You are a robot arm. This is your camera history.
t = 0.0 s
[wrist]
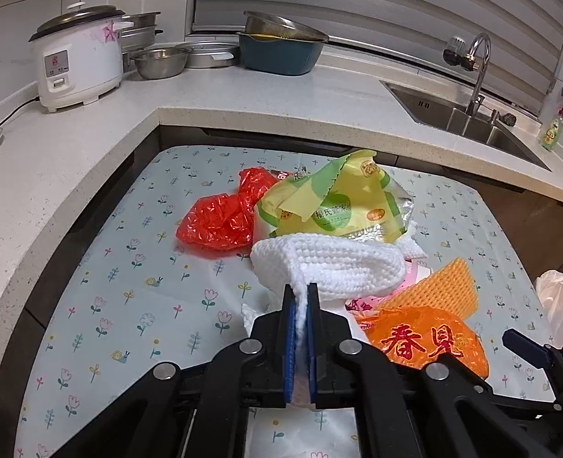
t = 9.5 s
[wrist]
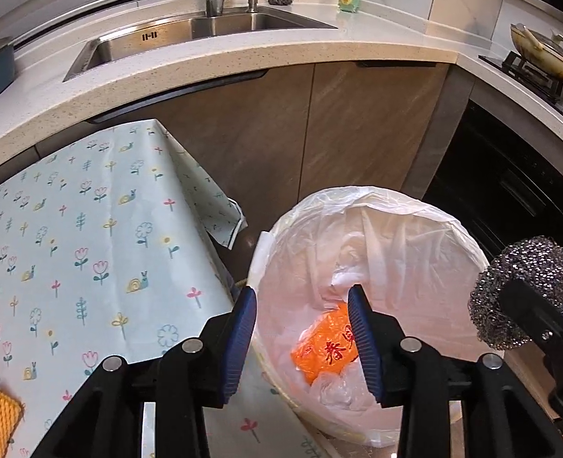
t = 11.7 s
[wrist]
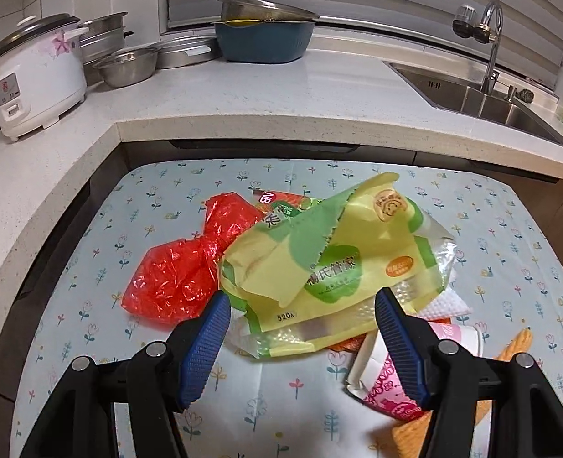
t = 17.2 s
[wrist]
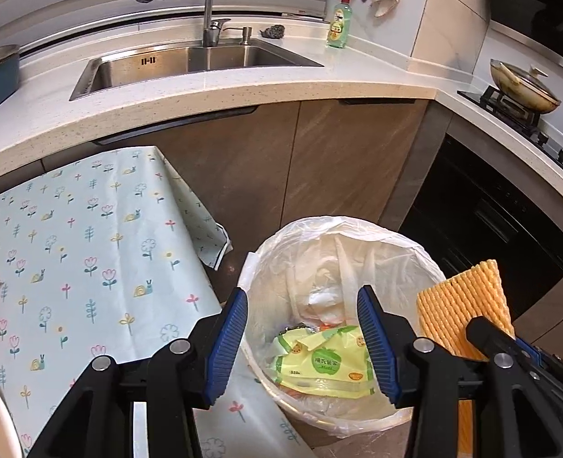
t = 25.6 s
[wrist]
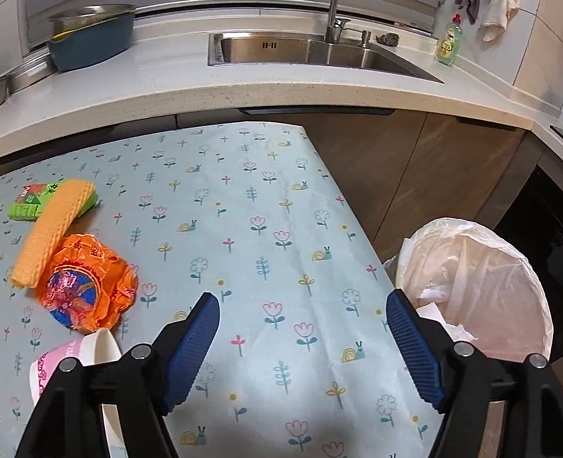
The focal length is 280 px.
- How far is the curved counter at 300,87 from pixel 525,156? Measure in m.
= 0.828
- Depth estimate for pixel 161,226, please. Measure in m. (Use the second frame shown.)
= 0.228
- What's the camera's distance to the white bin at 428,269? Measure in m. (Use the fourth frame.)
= 0.310
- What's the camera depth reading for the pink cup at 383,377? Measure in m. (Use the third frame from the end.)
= 0.166
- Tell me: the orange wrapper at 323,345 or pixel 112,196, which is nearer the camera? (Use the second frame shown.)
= pixel 112,196
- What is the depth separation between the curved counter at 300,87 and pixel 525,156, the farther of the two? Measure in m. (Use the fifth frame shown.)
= 0.247
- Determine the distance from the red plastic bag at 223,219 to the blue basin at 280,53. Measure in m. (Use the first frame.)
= 0.584
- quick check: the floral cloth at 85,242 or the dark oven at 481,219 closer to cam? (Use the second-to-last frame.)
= floral cloth
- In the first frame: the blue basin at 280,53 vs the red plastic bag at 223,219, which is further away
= blue basin
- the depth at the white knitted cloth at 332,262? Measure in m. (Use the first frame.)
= 0.154
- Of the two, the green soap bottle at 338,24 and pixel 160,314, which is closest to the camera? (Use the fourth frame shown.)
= pixel 160,314
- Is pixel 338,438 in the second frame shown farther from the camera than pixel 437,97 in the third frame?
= no
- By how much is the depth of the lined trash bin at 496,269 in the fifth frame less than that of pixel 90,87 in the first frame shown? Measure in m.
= 0.137
